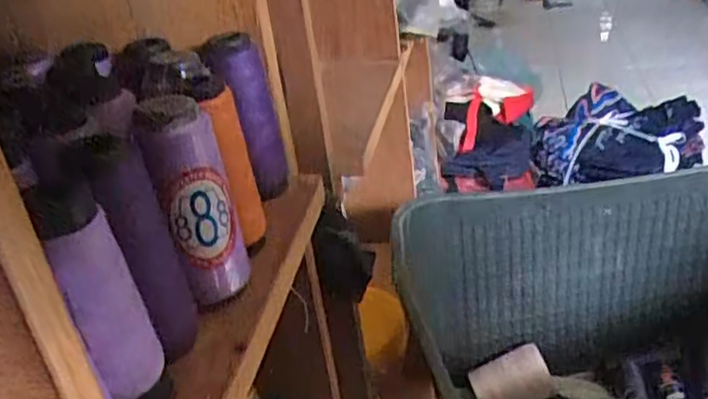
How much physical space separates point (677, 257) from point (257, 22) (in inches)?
29.20

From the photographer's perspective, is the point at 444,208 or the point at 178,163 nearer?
the point at 178,163

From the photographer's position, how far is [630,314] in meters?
1.016

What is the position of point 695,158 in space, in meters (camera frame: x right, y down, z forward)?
(1.004, -0.119, 1.970)

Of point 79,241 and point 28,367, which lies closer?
point 28,367

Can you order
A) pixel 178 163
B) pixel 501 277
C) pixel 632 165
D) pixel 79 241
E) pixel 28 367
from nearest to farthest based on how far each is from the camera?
1. pixel 28 367
2. pixel 79 241
3. pixel 178 163
4. pixel 501 277
5. pixel 632 165

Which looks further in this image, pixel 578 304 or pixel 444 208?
pixel 578 304

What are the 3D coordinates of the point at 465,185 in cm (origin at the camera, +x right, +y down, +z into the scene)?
(28.5, -3.7, 173.3)

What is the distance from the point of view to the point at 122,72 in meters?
0.442

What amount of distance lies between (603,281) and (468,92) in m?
0.806

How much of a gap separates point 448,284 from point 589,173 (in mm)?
1075

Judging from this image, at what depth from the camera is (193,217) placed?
1.193 feet

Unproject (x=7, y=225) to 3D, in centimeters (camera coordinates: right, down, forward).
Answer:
(-9.4, 0.7, 18.9)

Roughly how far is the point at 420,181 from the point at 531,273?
0.773 feet

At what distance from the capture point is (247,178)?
0.426 m

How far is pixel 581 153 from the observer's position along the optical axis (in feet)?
6.089

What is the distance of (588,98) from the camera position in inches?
78.79

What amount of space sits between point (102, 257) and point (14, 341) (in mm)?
97

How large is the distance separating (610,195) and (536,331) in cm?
25.6

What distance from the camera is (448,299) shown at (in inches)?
38.45

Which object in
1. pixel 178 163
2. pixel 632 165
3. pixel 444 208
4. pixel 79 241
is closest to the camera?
pixel 79 241

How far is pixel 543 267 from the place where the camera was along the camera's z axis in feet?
3.158

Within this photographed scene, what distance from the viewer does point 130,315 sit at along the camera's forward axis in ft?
1.002
